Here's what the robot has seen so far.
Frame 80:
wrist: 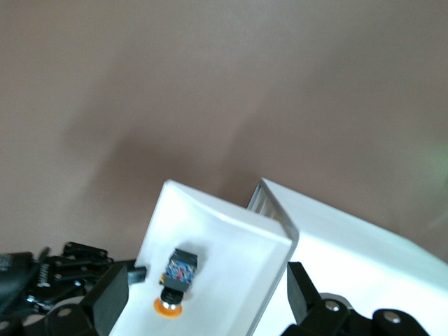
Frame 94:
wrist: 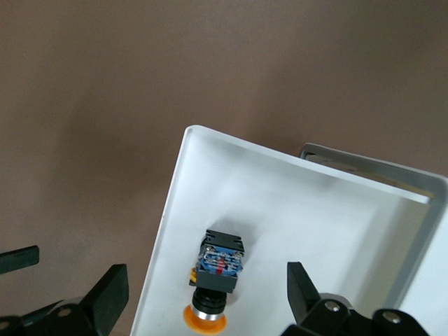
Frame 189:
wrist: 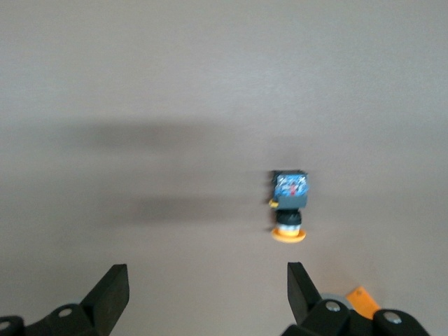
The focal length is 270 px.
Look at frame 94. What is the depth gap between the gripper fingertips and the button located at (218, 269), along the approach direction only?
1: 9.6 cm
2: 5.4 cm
2
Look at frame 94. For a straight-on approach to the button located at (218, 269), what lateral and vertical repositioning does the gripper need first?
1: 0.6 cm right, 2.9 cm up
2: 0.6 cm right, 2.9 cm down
2
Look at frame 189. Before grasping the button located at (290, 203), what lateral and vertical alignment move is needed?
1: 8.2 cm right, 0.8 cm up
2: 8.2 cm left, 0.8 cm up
1
